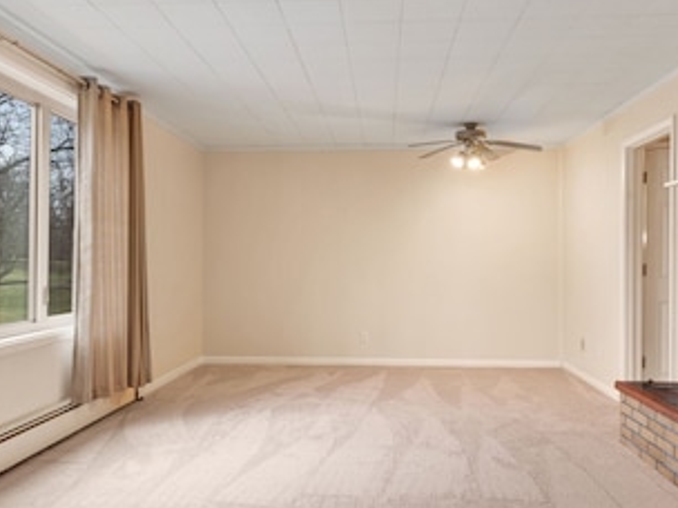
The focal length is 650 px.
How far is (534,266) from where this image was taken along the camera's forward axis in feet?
23.8

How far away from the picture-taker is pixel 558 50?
4.00 metres

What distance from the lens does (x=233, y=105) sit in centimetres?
546

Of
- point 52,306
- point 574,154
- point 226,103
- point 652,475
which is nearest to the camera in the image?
point 652,475

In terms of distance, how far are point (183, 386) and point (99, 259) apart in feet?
6.64

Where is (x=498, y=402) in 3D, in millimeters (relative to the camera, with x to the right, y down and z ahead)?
(1351, 1257, 5471)

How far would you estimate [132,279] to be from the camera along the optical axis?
16.9 feet

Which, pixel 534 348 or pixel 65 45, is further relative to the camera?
pixel 534 348

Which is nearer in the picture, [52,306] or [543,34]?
[543,34]

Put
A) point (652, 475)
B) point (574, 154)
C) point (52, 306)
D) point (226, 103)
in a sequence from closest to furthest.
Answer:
point (652, 475) → point (52, 306) → point (226, 103) → point (574, 154)

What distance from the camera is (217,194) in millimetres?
7532

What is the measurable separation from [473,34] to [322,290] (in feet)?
13.7

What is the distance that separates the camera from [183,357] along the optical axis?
686 cm

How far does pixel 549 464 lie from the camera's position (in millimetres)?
3781

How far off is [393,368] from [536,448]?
10.0ft

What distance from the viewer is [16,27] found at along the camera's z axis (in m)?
3.64

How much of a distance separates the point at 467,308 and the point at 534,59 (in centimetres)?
364

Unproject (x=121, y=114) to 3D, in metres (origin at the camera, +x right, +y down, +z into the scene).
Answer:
(-1.67, -1.07, 4.95)

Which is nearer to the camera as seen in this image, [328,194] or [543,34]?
[543,34]

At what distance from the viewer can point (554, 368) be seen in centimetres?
708

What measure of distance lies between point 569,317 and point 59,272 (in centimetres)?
509

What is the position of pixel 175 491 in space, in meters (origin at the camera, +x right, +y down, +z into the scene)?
(-0.85, 1.24, 3.35)

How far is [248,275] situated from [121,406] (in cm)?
256
